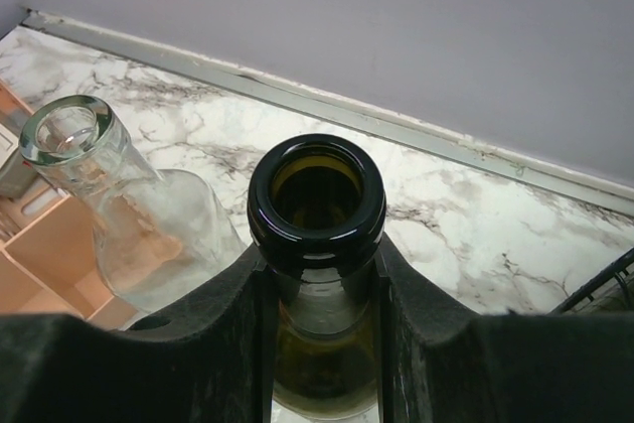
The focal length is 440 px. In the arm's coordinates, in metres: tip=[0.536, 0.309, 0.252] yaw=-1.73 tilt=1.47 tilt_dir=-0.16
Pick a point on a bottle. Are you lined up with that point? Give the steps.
Bottle: pixel (165, 239)
Where the gripper would land if lowered straight down: (347, 371)
Error right in the picture ≈ -0.069 m
Error up in the picture ≈ 0.014 m
Picture right, in the arm's axes = (cos(yaw), sin(yaw)) = (cos(-1.73), sin(-1.73)) = (-0.159, -0.987)
Picture up, in the arm's axes = (-sin(yaw), cos(yaw)) = (0.987, -0.159)
Move = error right × picture right + error up × picture up = -0.069 × (-0.159, -0.987) + 0.014 × (0.987, -0.159) = (0.025, 0.066) m
Goal = tip + move = (0.536, 0.309) + (0.025, 0.066) = (0.561, 0.375) m
Distance to move = √(0.025² + 0.066²) = 0.071 m
Lined up (within 0.02 m)? 0.071 ≥ 0.02, so no
